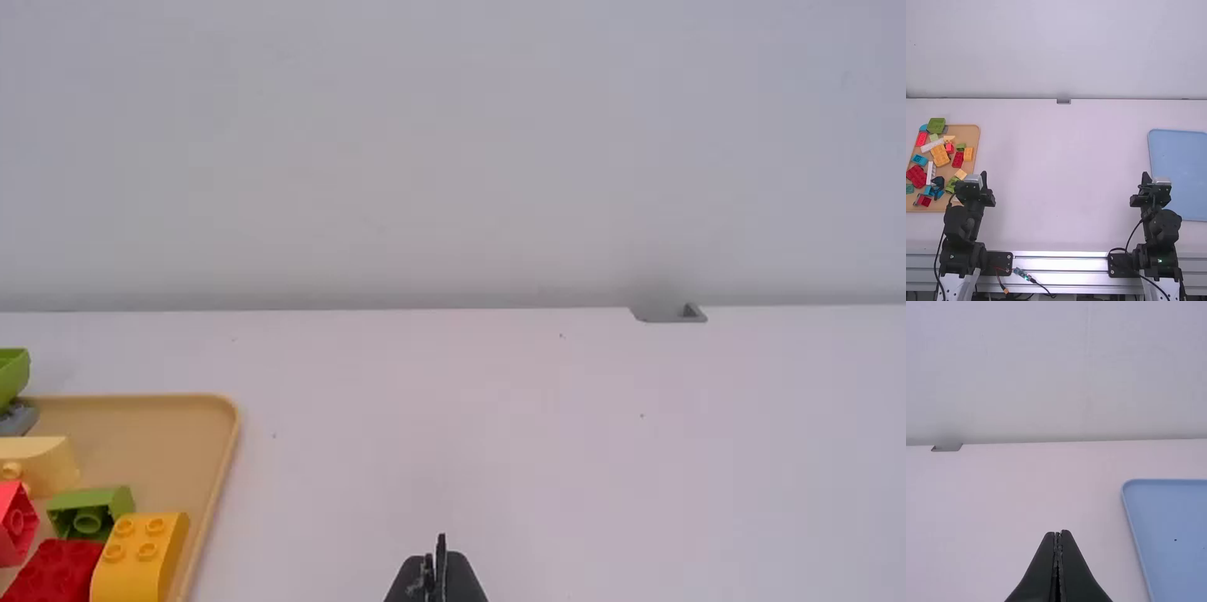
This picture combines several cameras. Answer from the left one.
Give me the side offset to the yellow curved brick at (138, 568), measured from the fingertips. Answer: Left: 13.8 cm
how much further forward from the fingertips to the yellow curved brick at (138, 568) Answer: 14.6 cm
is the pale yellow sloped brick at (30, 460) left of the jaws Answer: Yes
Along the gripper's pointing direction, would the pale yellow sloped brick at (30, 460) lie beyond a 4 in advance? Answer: Yes
